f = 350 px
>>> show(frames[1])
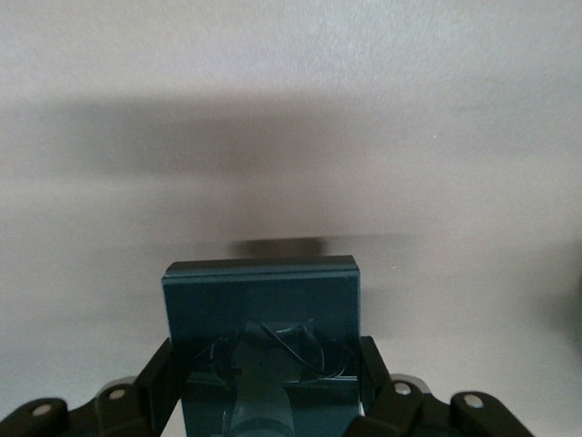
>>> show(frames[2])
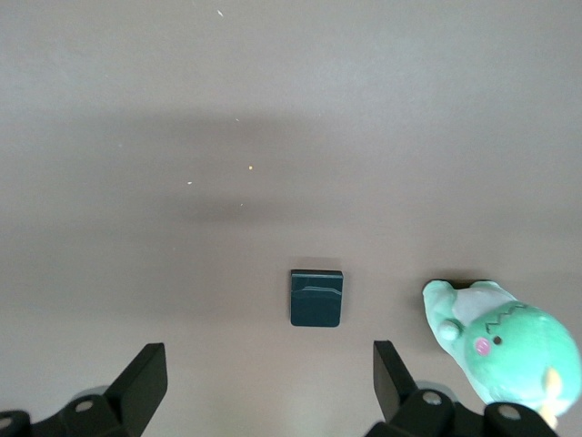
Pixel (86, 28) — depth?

15.9 inches

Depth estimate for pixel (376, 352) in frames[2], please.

5.6 inches

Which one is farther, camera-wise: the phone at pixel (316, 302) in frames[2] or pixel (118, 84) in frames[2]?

the phone at pixel (316, 302) in frames[2]

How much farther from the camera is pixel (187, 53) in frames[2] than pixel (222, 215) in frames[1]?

9.9 inches

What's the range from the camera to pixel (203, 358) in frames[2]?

21.5 inches

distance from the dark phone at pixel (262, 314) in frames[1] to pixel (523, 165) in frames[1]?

5.0 inches

